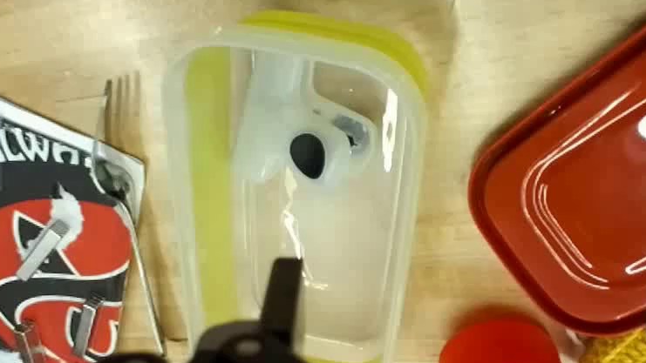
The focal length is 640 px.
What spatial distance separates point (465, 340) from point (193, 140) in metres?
0.19

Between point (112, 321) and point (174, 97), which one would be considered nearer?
point (174, 97)

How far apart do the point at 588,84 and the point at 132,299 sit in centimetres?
34.1

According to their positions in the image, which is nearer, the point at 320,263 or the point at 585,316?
the point at 585,316

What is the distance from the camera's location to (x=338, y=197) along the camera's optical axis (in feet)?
1.18

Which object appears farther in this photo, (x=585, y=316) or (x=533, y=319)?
(x=533, y=319)

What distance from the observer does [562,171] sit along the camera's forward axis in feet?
0.97

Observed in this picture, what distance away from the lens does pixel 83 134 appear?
0.40 meters

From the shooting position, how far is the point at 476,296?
0.37m

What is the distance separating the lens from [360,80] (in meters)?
0.32

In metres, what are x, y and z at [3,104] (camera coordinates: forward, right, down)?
(0.407, -0.194, -0.046)

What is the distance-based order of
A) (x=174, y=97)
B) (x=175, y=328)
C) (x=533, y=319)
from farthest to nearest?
(x=175, y=328) > (x=533, y=319) > (x=174, y=97)

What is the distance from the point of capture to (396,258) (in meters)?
0.30

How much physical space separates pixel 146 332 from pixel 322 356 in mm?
152

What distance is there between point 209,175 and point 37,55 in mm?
128

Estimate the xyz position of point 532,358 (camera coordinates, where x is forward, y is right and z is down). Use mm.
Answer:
(339, 115, 97)

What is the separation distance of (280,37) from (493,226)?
14.2 centimetres

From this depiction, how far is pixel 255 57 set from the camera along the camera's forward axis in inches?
12.56

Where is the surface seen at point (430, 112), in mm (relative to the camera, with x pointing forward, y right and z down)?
(325, 55, -35)

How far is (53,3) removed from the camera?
1.185 ft

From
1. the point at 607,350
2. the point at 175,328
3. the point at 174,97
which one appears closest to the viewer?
the point at 174,97

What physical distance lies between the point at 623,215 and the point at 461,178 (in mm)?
84

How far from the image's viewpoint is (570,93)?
0.944 feet
